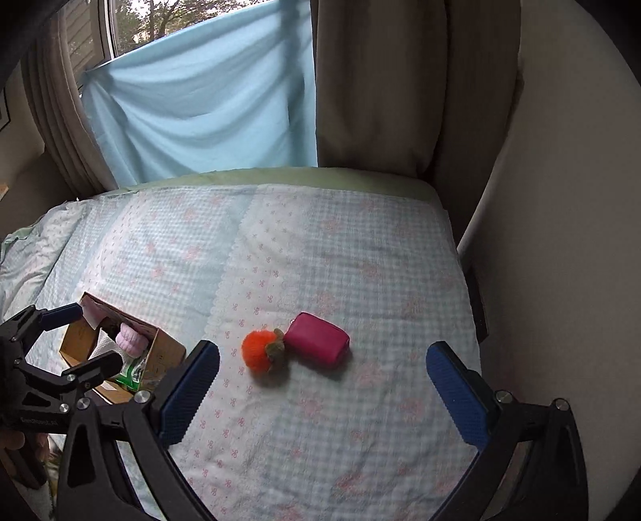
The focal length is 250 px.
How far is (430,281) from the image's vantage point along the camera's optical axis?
481mm

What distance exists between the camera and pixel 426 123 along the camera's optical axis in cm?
54.1

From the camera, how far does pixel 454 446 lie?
0.29 metres

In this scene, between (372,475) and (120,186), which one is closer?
(372,475)

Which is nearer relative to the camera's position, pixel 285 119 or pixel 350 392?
pixel 350 392

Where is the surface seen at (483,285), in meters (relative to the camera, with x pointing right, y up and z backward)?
(0.499, -0.035, -0.638)

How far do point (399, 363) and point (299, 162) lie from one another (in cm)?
89.1

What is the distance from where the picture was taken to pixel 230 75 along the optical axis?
65.3 centimetres

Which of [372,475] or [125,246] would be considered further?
[125,246]

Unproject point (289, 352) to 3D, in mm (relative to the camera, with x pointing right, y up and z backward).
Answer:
(-57, -137, -418)

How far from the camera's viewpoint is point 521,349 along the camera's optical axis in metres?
0.41

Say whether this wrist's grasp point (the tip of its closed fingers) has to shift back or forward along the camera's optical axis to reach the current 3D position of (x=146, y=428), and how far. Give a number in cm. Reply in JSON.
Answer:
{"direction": "back", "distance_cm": 7.8}

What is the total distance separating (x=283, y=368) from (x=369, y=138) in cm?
65.0

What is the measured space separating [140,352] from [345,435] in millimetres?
410

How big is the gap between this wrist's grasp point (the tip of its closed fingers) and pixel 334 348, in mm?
265

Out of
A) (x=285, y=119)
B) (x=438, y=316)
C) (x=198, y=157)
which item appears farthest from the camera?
(x=198, y=157)

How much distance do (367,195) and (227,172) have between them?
1.629 ft

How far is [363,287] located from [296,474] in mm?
370

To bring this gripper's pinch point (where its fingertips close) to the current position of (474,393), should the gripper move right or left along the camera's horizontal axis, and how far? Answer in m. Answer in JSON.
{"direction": "right", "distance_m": 0.055}

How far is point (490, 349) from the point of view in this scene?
0.55 m

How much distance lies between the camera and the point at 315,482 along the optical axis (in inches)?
11.04

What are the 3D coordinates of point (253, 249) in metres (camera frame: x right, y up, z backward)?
(-0.158, 0.059, -0.557)

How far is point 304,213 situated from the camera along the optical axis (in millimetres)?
613

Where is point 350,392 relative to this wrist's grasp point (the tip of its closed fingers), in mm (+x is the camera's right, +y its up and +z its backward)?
(47, -160, -243)

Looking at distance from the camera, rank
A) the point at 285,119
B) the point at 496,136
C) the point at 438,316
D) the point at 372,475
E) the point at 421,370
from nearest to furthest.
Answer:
the point at 372,475, the point at 421,370, the point at 438,316, the point at 496,136, the point at 285,119

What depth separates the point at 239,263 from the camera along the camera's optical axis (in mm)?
538

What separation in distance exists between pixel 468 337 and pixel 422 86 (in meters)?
0.60
